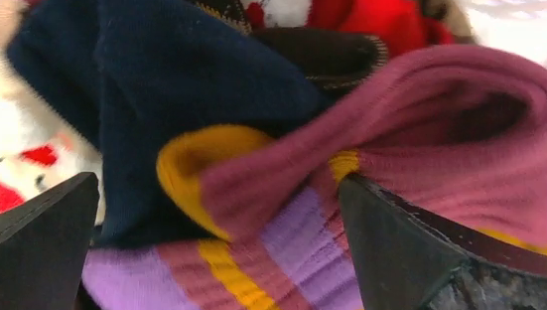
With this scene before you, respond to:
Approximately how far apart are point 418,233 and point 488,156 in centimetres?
5.5

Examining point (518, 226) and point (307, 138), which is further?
point (518, 226)

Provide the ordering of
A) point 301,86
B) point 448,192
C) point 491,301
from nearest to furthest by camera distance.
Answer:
point 491,301
point 301,86
point 448,192

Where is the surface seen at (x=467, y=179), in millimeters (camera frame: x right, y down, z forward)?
(59, 7, 140)

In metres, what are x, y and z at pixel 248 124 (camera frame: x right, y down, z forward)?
(-0.007, -0.009, 0.121)

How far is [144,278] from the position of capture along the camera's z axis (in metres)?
0.149

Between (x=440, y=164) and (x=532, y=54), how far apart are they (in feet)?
0.373

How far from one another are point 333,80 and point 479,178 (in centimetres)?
5.4

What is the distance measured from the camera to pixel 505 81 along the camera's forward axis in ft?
0.431

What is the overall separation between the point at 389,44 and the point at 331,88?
0.026 metres

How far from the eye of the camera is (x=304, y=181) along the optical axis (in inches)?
5.37

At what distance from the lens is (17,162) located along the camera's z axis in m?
0.139

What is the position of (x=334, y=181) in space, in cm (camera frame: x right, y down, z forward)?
(1.8, 0.8, 13.9)

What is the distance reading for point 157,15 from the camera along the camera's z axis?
0.334 ft

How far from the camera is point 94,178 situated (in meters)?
0.139

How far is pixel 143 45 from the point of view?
102 mm

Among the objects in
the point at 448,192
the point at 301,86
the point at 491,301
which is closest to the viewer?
the point at 491,301

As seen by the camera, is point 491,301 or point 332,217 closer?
point 491,301

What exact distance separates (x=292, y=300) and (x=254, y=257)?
0.026 metres

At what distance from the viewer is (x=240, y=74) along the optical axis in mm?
114

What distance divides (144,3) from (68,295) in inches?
3.30

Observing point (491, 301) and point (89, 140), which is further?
point (89, 140)

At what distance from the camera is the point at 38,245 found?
9.7cm
